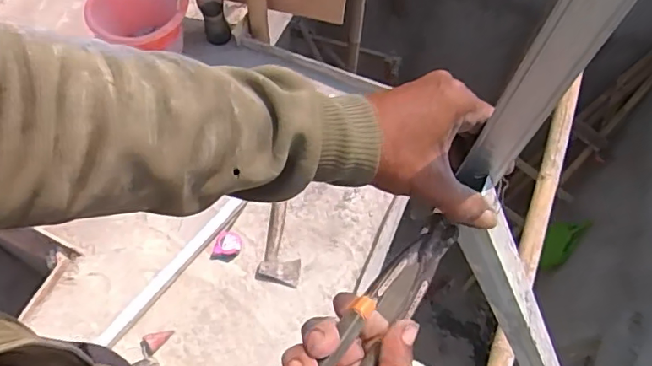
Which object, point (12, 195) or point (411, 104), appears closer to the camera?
point (12, 195)

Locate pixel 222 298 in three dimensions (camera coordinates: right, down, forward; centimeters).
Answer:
(-26.0, 29.0, 135.5)

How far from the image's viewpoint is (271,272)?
138.9 cm

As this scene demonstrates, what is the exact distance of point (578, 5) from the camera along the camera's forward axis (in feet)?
0.88

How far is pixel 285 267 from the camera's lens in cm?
138.9

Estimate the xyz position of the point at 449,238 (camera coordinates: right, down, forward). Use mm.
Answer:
(97, 43, 422)

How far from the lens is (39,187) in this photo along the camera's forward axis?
264 mm

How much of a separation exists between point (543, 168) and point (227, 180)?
1445mm

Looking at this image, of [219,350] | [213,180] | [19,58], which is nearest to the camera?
[19,58]

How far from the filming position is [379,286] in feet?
1.25

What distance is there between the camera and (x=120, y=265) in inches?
54.51

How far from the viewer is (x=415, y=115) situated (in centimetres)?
36.8

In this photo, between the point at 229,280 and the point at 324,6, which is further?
the point at 324,6

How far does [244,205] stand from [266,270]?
18.4 cm

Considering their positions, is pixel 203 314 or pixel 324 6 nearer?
pixel 203 314

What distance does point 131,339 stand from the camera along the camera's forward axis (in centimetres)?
129.2

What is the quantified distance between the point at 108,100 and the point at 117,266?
1217 mm

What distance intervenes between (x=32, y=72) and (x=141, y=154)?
0.06 m

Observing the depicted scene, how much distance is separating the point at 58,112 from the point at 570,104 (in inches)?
67.10

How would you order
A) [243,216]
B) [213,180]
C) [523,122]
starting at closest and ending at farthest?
[213,180] → [523,122] → [243,216]

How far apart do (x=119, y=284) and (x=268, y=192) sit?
1.12m

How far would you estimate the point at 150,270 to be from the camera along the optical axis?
137.4 cm

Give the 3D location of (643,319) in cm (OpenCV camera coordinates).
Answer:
(145.4, 62.6, 246.9)
